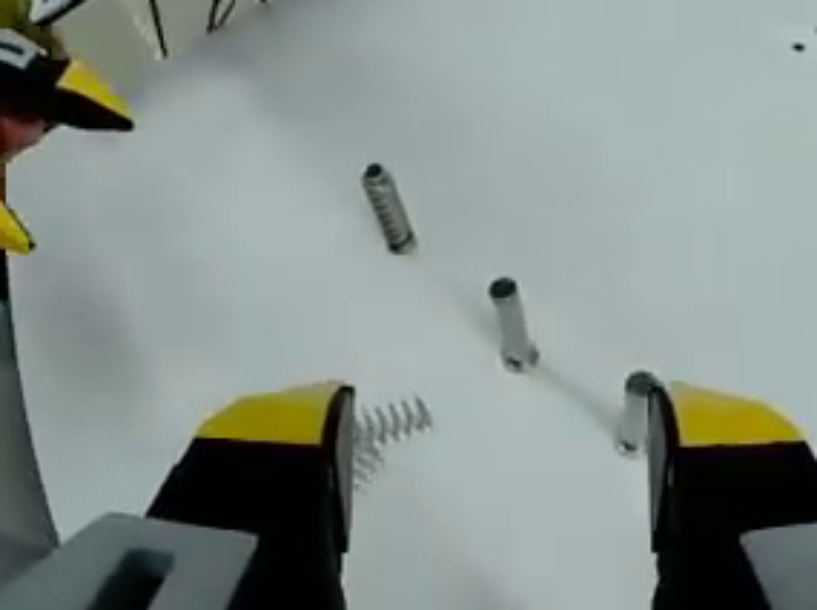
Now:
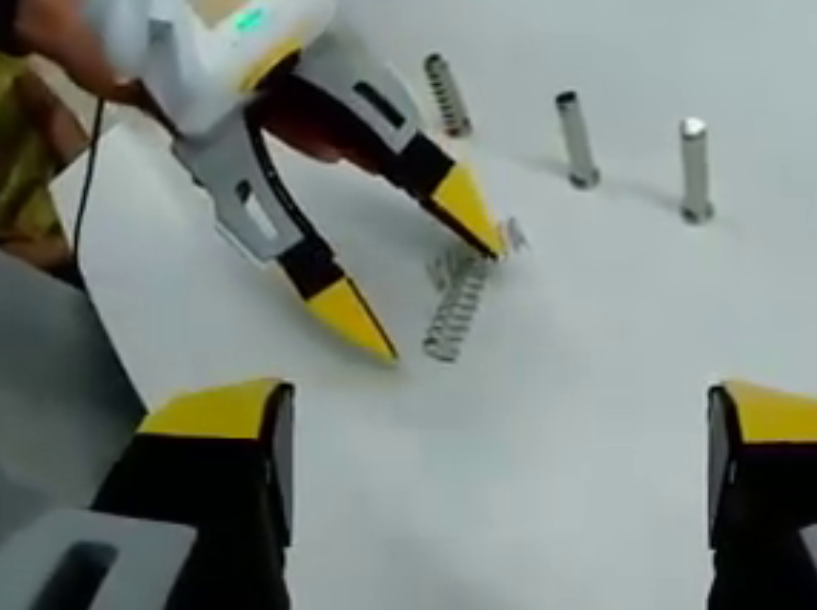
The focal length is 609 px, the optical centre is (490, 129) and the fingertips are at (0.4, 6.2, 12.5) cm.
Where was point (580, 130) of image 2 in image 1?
[517, 319]
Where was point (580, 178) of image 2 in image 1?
[515, 359]
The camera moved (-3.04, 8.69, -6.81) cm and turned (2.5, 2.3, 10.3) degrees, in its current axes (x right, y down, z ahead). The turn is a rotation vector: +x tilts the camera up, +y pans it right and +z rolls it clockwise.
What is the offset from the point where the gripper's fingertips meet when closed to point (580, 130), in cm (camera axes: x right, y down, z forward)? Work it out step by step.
Same point in image 1: (517, 319)
Lens distortion: small
Without the rotation = (517, 319) rotated by (-2.5, -2.3, -10.3) degrees = (529, 342)
Disparity in y = 342 - 130 = 212 px
Pixels from centre = 342 - 129 = 213 px
Depth = (focal length × move down - pixels from centre × move ahead) / disparity = (609 × 8.69 - 213 × (-6.81)) / 212 = (5292.21 - (-1450.53)) / 212 = 6742.74 / 212 = 31.8 cm
Right of the camera = (x - centre x) × depth / focal length = (580 - 490) × 31.8 / 609 = 4.7 cm
Down from the camera = (y - centre y) × depth / focal length = (130 - 129) × 31.8 / 609 = 0.1 cm
Offset = (right, down, depth) - fingertips = (4.7, 0.1, 31.8) - (0.4, 6.2, 12.5) = (4.3, -6.1, 19.3) cm
Would the fingertips close on that exact spot? no
